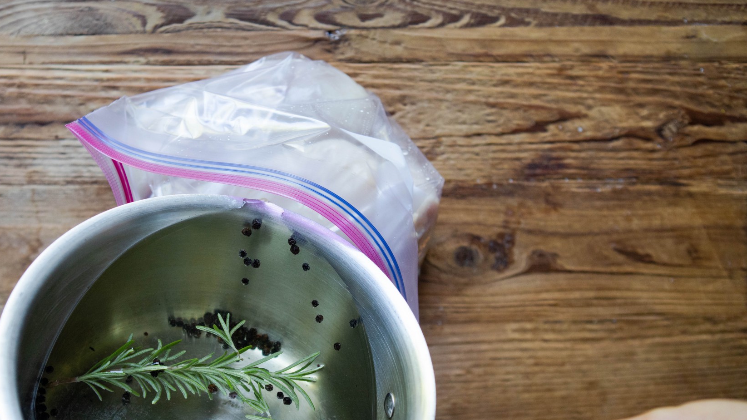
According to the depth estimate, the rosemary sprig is 14.5 inches from the camera.
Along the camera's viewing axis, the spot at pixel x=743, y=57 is 20.4 inches out.
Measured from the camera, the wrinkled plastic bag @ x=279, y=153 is 16.1 inches away.
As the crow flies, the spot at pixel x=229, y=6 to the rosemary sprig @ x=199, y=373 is 10.5 inches.
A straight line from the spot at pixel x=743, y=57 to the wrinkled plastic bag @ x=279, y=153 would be 13.8 inches long.
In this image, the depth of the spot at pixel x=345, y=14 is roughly 20.2 inches.
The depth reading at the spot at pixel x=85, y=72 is 19.6 inches.
